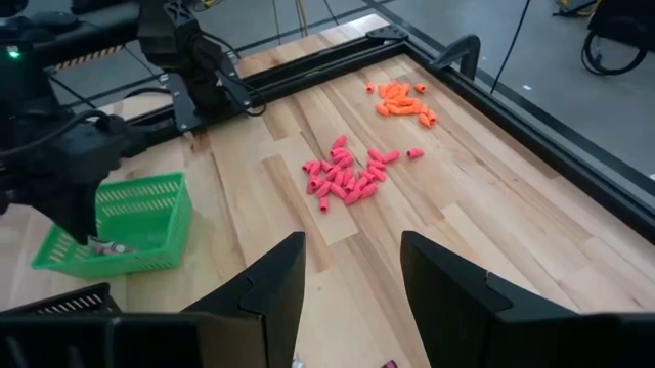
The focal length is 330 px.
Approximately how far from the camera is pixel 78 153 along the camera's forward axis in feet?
0.919

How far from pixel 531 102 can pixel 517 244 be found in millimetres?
1701

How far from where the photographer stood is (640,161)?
54.69 inches

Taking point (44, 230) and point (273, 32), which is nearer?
point (44, 230)

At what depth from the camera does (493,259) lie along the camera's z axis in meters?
0.345

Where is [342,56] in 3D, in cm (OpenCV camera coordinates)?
(3.3, -24.8, 62.9)

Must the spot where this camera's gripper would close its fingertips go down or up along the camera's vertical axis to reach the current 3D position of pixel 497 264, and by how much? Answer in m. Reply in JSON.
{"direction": "down", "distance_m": 0.062}

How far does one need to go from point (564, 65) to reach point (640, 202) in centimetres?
198.3

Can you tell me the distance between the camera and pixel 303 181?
0.450 m

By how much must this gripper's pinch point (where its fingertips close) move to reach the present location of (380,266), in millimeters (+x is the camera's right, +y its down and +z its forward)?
(49, 67, 248)

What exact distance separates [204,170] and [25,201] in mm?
216

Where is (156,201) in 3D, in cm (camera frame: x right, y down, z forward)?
(-22.4, 2.0, 43.7)

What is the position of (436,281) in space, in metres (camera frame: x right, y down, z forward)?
(0.027, 0.023, 0.081)

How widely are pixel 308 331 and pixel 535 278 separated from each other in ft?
0.759

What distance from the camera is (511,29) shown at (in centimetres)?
223.0

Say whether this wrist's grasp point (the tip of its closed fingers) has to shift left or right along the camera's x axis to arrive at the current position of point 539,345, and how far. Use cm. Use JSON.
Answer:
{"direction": "right", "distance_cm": 2.1}

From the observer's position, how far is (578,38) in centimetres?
203.3

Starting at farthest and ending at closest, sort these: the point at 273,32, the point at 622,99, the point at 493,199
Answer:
the point at 273,32 > the point at 622,99 > the point at 493,199

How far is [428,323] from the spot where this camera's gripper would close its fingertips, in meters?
0.033

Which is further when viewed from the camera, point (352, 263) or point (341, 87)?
point (341, 87)

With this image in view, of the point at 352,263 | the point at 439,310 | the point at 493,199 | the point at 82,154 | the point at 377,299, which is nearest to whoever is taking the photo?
the point at 439,310

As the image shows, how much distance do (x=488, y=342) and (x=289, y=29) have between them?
289.6 centimetres

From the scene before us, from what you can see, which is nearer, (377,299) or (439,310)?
(439,310)

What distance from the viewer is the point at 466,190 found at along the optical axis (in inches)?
15.94

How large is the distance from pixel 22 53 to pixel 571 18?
2888 mm

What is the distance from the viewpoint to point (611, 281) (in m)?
0.315

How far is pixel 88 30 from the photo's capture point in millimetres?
763
